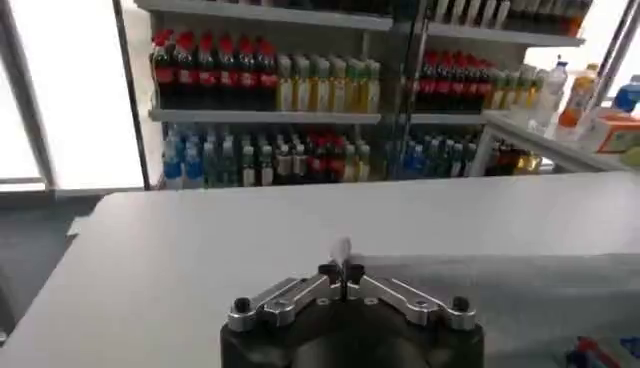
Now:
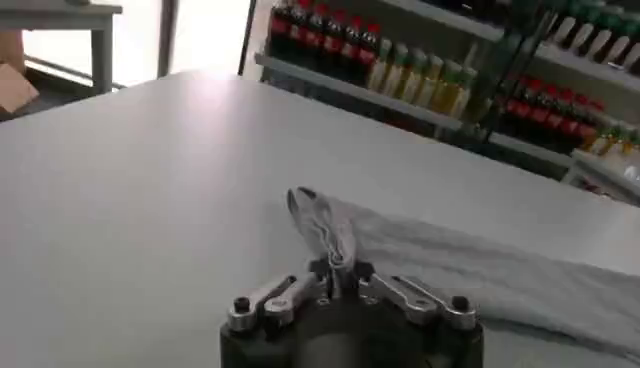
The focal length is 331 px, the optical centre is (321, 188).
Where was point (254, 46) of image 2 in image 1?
[144, 103]
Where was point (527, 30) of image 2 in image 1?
[413, 15]
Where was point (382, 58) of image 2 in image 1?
[286, 77]
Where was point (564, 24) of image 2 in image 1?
[441, 1]
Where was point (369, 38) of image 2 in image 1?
[266, 61]
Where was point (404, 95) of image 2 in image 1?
[318, 106]
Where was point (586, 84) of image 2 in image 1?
[470, 42]
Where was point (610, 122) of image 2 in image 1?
[500, 74]
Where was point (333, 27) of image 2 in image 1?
[225, 60]
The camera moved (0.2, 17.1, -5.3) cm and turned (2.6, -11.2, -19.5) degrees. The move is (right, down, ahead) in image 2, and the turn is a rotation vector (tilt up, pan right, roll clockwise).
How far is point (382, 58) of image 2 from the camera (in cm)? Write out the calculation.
Same point in image 1: (286, 77)
Lens distortion: small
Corrected for the turn = (286, 77) rotated by (-2.6, 11.2, 19.5) degrees = (386, 98)
Parallax in y = 98 - 58 = 40 px
Pixels from centre = 98 - 188 = -90 px
Depth = (focal length * move down - pixels from centre * move ahead) / parallax = (331 * 17.1 - (-90) * (-5.3)) / 40 = (5660.1 - 477) / 40 = 5183.1 / 40 = 129.6 cm
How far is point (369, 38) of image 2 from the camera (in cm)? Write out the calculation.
Same point in image 1: (266, 61)
Lens distortion: small
Corrected for the turn = (266, 61) rotated by (-2.6, 11.2, 19.5) degrees = (372, 78)
Parallax in y = 78 - 38 = 40 px
Pixels from centre = 78 - 188 = -110 px
Depth = (focal length * move down - pixels from centre * move ahead) / parallax = (331 * 17.1 - (-110) * (-5.3)) / 40 = (5660.1 - 583) / 40 = 5077.1 / 40 = 126.9 cm
